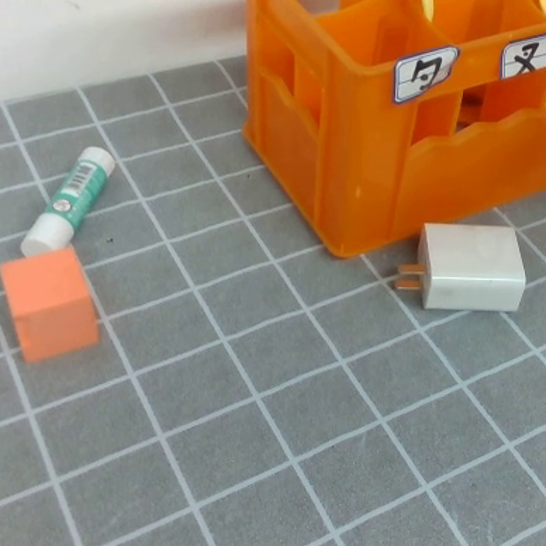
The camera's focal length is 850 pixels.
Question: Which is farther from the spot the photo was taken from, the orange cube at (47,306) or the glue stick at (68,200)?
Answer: the glue stick

